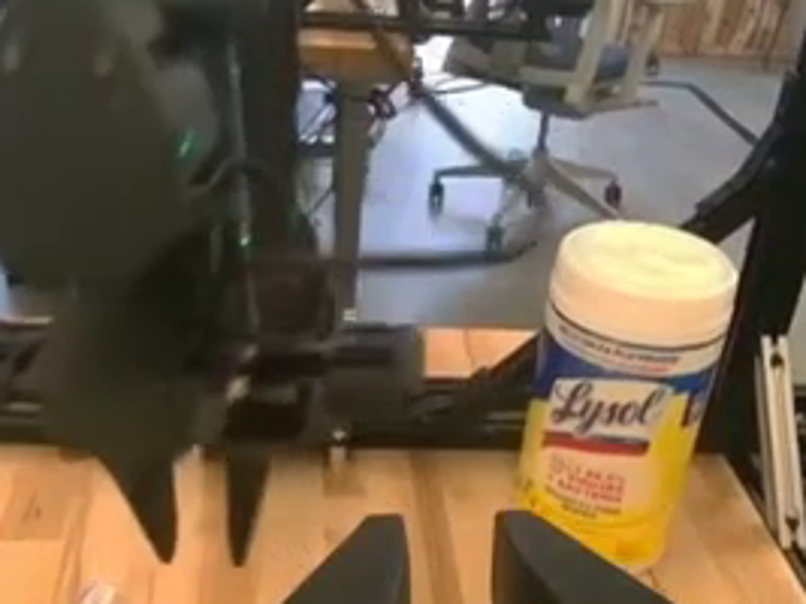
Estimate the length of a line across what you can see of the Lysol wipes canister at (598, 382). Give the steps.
Physical span ~ 10.0 cm
Edge pixels: (539, 366), (702, 412)
Span in pixels = sqrt((702 - 539)**2 + (412 - 366)**2) = 169 px
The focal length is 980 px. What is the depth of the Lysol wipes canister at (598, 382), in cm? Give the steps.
Depth = focal length * physical span / span in pixels = 980 * 10.0 / 169 = 58.0 cm
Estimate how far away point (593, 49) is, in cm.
284.7
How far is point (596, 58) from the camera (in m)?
2.918
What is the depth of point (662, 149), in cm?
393.6
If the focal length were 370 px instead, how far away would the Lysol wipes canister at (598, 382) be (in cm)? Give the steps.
Depth = focal length * physical span / span in pixels = 370 * 10.0 / 169 = 21.9 cm
